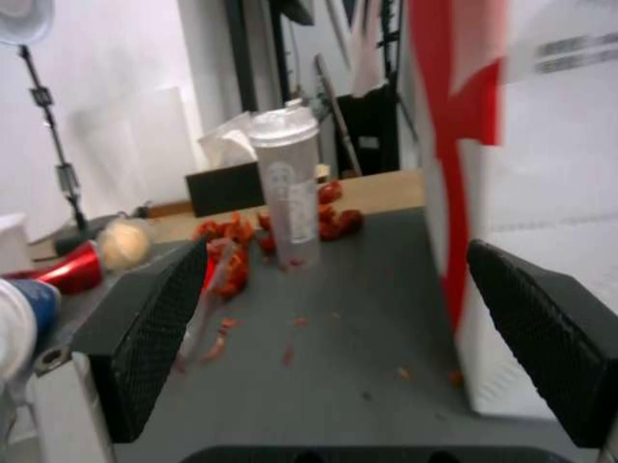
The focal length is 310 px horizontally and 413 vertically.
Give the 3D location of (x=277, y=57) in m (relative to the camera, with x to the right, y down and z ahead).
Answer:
(-0.133, -0.503, 1.213)

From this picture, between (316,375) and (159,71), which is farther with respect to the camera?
(159,71)

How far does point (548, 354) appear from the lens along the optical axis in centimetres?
8.3

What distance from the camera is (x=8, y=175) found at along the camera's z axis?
0.898 m

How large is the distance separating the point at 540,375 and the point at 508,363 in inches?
4.67

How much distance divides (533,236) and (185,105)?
799 mm

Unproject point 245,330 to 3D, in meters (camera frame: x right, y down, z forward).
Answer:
(-0.071, 0.083, 0.336)

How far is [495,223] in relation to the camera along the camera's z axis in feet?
0.556

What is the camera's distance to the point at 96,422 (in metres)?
0.062

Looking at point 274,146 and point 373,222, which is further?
point 373,222

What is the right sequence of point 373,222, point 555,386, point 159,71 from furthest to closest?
1. point 159,71
2. point 373,222
3. point 555,386

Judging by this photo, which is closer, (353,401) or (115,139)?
(353,401)

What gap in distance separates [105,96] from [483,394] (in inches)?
37.66

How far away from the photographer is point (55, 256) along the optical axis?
0.667 meters

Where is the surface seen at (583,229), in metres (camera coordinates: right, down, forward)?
(0.142, 0.000, 0.162)

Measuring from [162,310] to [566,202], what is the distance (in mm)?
192

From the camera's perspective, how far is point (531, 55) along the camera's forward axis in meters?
0.149

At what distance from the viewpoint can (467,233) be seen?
19.0 cm

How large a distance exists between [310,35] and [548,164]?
252.3 cm

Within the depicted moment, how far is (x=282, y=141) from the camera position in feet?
1.225

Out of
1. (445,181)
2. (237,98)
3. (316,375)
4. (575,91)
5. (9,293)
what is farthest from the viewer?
(237,98)

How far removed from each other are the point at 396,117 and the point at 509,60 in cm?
225.4

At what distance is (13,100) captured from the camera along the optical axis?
83.4cm
